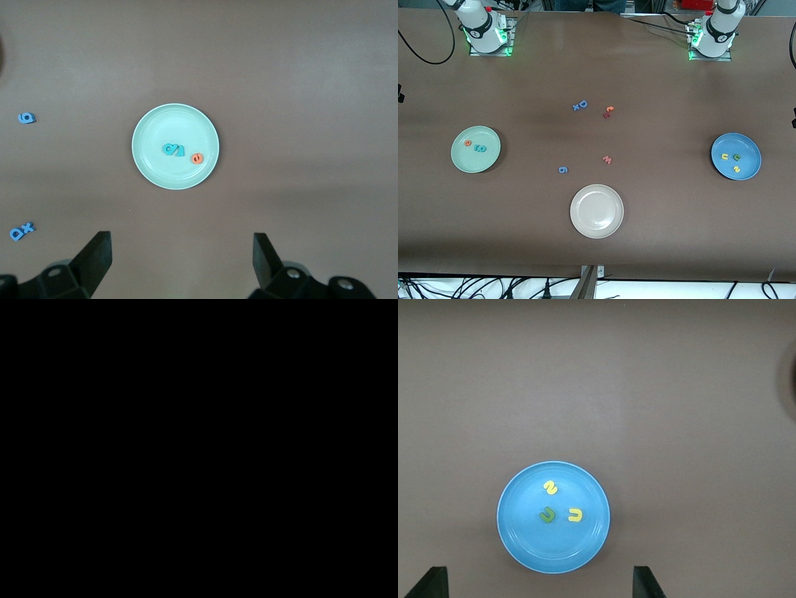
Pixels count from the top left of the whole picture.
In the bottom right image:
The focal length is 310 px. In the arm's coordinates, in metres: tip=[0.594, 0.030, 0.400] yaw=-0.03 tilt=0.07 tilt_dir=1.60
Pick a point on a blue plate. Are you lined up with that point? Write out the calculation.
Blue plate: pixel (542, 551)
Spot straight below the gripper: (557, 483)
Gap right in the image ≈ -0.029 m
Gap up in the image ≈ -0.122 m
Image right, in the arm's axes = (cos(yaw), sin(yaw)) = (cos(-0.03), sin(-0.03)) = (1.000, -0.030)
Image up, in the arm's axes = (-sin(yaw), cos(yaw)) = (0.030, 1.000)
Move = gap right × image right + gap up × image up = -0.029 × (1.000, -0.030) + (-0.122) × (0.030, 1.000) = (-0.033, -0.121) m
Target = tip + move = (0.594, 0.030) + (-0.033, -0.121) = (0.561, -0.091) m
Length of the move = √((-0.033)² + (-0.121)²) = 0.125 m
Lined up (within 0.02 m)? 0.125 ≥ 0.02, so no
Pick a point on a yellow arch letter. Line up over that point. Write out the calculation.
Yellow arch letter: pixel (575, 515)
Spot straight below the gripper: (557, 483)
Gap right in the image ≈ 0.032 m
Gap up in the image ≈ -0.057 m
Image right, in the arm's axes = (cos(yaw), sin(yaw)) = (cos(-0.03), sin(-0.03)) = (1.000, -0.030)
Image up, in the arm's axes = (-sin(yaw), cos(yaw)) = (0.030, 1.000)
Move = gap right × image right + gap up × image up = 0.032 × (1.000, -0.030) + (-0.057) × (0.030, 1.000) = (0.030, -0.058) m
Target = tip + move = (0.594, 0.030) + (0.030, -0.058) = (0.624, -0.028) m
Length of the move = √(0.030² + (-0.058)²) = 0.065 m
Lined up before moving (within 0.02 m)? 0.065 ≥ 0.02, so no
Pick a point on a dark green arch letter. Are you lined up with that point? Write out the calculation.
Dark green arch letter: pixel (547, 515)
Spot straight below the gripper: (557, 483)
Gap right in the image ≈ -0.018 m
Gap up in the image ≈ -0.056 m
Image right, in the arm's axes = (cos(yaw), sin(yaw)) = (cos(-0.03), sin(-0.03)) = (1.000, -0.030)
Image up, in the arm's axes = (-sin(yaw), cos(yaw)) = (0.030, 1.000)
Move = gap right × image right + gap up × image up = -0.018 × (1.000, -0.030) + (-0.056) × (0.030, 1.000) = (-0.020, -0.055) m
Target = tip + move = (0.594, 0.030) + (-0.020, -0.055) = (0.574, -0.025) m
Length of the move = √((-0.020)² + (-0.055)²) = 0.059 m
Lined up (within 0.02 m)? 0.059 ≥ 0.02, so no
